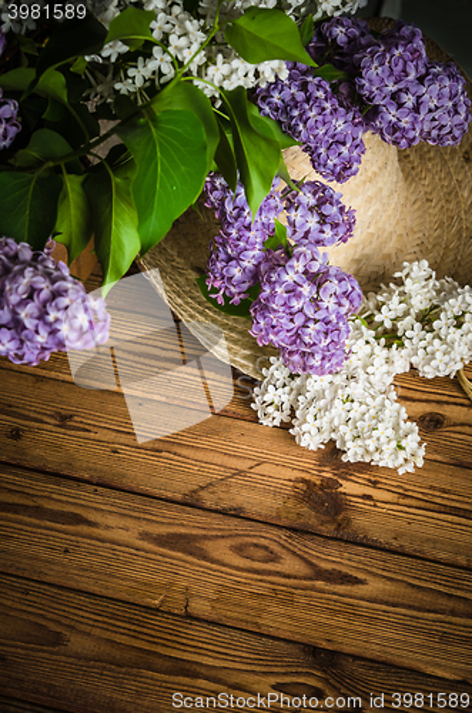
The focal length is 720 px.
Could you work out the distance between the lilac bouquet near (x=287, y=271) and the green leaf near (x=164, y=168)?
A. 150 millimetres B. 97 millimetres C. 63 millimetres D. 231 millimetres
A
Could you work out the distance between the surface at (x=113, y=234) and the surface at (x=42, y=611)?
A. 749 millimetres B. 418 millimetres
B
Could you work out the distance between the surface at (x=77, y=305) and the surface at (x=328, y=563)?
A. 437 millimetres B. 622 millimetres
A
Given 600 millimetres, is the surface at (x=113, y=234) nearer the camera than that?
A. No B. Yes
B
